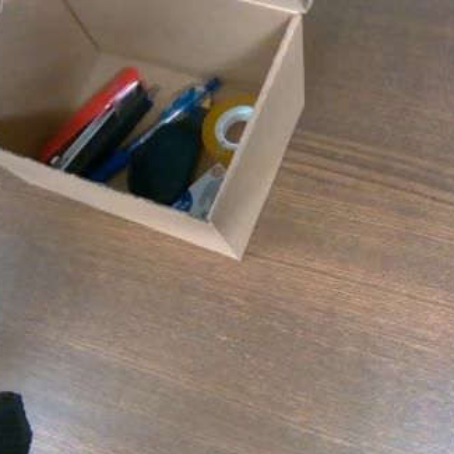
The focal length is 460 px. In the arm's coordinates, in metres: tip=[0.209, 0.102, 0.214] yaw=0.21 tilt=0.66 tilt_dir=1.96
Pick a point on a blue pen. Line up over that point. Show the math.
Blue pen: at (187, 102)
Spot straight below the gripper: (290, 372)
Error right in the image ~ -0.077 m
Error up in the image ~ 0.204 m
Image right, in the arm's axes = (cos(yaw), sin(yaw)) = (cos(0.21), sin(0.21)) = (0.978, 0.208)
Image up, in the arm's axes = (-sin(yaw), cos(yaw)) = (-0.208, 0.978)
Move = error right * image right + error up * image up = -0.077 * (0.978, 0.208) + 0.204 * (-0.208, 0.978) = (-0.118, 0.183) m
New position = tip + move = (0.209, 0.102) + (-0.118, 0.183) = (0.091, 0.285) m
Length of the move = sqrt((-0.118)**2 + 0.183**2) = 0.218 m
Already lined up (within 0.02 m)? 0.218 >= 0.02, so no
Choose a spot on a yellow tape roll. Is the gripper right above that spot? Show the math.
Yellow tape roll: at (231, 112)
Spot straight below the gripper: (290, 372)
Error right in the image ~ -0.042 m
Error up in the image ~ 0.189 m
Image right, in the arm's axes = (cos(yaw), sin(yaw)) = (cos(0.21), sin(0.21)) = (0.978, 0.208)
Image up, in the arm's axes = (-sin(yaw), cos(yaw)) = (-0.208, 0.978)
Move = error right * image right + error up * image up = -0.042 * (0.978, 0.208) + 0.189 * (-0.208, 0.978) = (-0.080, 0.176) m
New position = tip + move = (0.209, 0.102) + (-0.080, 0.176) = (0.129, 0.278) m
Length of the move = sqrt((-0.080)**2 + 0.176**2) = 0.193 m
Lined up (within 0.02 m)? 0.193 >= 0.02, so no
